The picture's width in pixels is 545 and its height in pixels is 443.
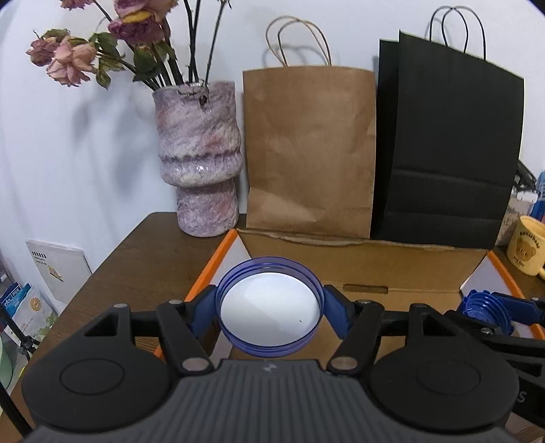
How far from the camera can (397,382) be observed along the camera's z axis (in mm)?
48

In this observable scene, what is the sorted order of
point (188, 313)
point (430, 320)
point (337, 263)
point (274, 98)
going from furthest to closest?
point (274, 98) → point (337, 263) → point (188, 313) → point (430, 320)

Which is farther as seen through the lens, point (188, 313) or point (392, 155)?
point (392, 155)

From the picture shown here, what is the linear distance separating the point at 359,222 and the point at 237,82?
310 millimetres

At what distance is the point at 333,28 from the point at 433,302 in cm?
43.5

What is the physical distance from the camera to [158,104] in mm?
303

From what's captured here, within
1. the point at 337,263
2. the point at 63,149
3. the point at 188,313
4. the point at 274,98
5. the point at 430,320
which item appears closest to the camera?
the point at 430,320

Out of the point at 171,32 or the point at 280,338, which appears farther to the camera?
the point at 171,32

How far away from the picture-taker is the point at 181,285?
1.013ft

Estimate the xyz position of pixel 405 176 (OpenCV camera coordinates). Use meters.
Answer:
(0.188, -0.072, 0.317)

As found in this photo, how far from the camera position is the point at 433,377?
4.6cm

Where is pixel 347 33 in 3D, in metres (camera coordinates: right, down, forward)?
(0.126, -0.318, 0.315)

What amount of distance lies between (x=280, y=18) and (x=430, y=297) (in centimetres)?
47.3

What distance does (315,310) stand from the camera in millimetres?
142

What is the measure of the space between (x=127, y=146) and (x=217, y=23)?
308 millimetres

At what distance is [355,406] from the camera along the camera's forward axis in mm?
43

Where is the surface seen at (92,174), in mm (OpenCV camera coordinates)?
(-438, -128, 502)

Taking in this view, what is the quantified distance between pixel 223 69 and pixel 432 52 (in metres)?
0.332

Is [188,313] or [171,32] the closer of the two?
[188,313]

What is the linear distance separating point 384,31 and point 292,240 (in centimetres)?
38.3

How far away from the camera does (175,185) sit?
350 mm

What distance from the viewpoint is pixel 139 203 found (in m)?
0.524

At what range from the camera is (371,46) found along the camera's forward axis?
0.319 metres
